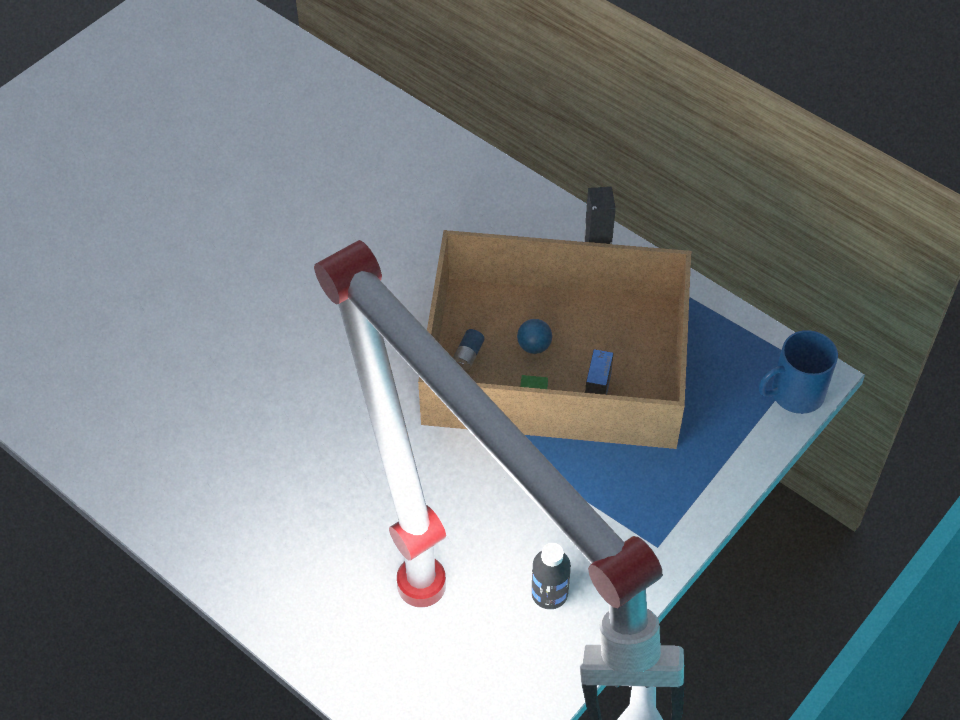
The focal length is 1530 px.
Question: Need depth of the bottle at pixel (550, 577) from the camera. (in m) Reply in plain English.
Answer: The range from the camera to the bottle at pixel (550, 577) is 2.14 meters.

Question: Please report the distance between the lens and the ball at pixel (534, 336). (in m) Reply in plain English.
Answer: Seen from the camera, the ball at pixel (534, 336) lies at a depth of 2.43 meters.

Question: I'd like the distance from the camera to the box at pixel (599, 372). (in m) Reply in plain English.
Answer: From the viewpoint of this photo, the box at pixel (599, 372) is 2.37 meters away.

